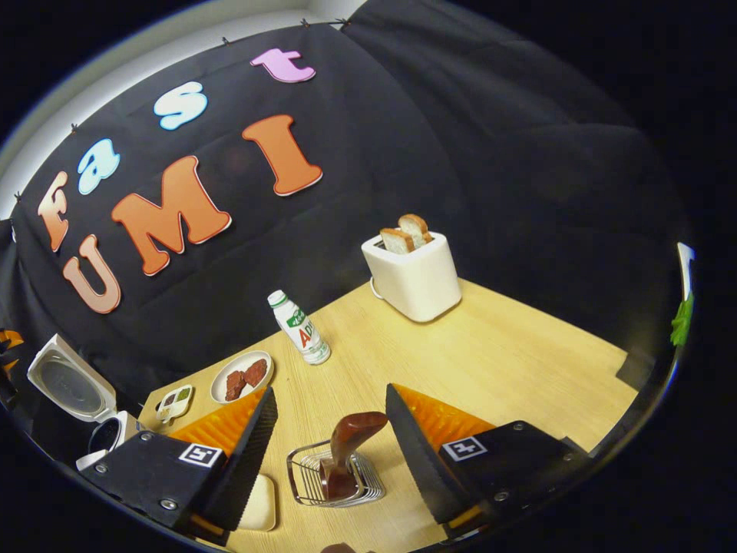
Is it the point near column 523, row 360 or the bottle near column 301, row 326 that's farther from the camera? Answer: From the camera's viewpoint, the farther of the point near column 523, row 360 and the bottle near column 301, row 326 is the bottle.
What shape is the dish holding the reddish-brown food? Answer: Round or oval, like a shallow bowl
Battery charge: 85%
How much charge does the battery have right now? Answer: 85%
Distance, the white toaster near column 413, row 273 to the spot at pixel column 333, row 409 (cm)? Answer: Measured point to point, the white toaster near column 413, row 273 and the spot at pixel column 333, row 409 are 29.9 cm apart.
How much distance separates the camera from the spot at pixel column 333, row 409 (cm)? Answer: From where the picture was taken, the spot at pixel column 333, row 409 is about 36.0 cm away.
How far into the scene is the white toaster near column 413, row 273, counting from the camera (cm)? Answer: Measured from the camera, the white toaster near column 413, row 273 is 43.0 cm away.
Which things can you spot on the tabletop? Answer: There is a toaster with bread, a white bottle, a bowl of reddish-brown food, a small sectioned dish, a wire rack holding a glossy brown object, and a pale rounded dish.
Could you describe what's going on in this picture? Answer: A two-jawed gripper with orange and black fingers reaches over a light wooden table set with food and kitchen items. Behind the table hangs a dark cloth decorated with large colourful letters.
